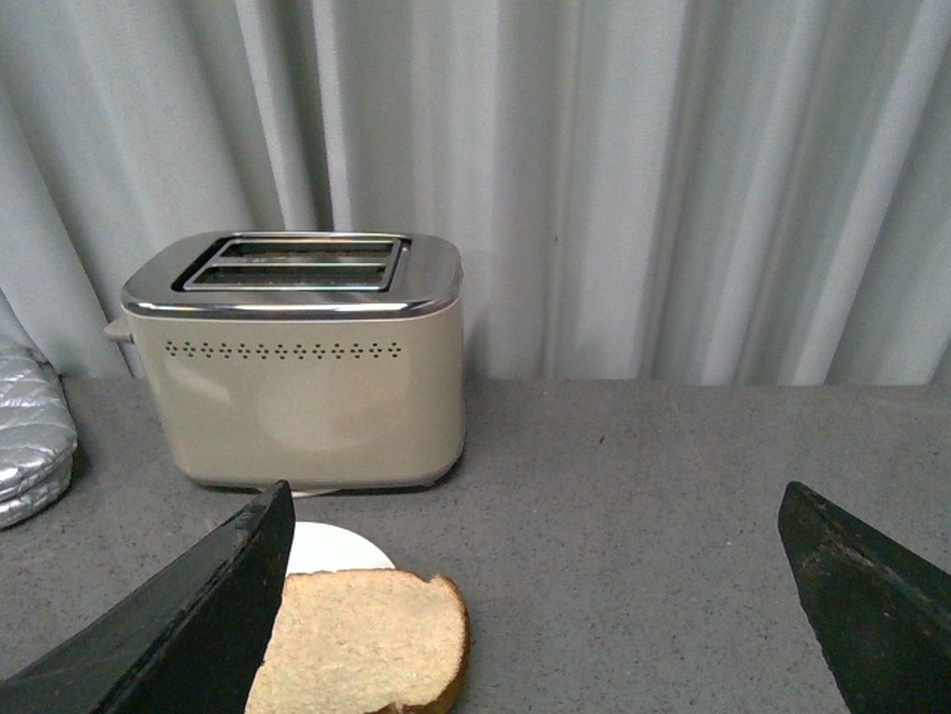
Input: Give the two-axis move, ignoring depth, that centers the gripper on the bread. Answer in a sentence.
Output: To center the bread on the tool axis, the gripper moves 7.7 cm to the left and 25.9 cm down.
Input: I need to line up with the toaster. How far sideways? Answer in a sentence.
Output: For the fingers to line up with the toaster, the hand should shift 13.2 cm to the left.
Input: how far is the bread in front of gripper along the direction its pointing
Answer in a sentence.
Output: The along-axis distance from the fingertips to the bread works out to 15.2 cm.
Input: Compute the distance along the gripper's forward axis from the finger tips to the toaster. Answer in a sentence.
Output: Ignoring sideways offset, the toaster is ahead of the fingertips along the gripper's axis by 29.1 cm.
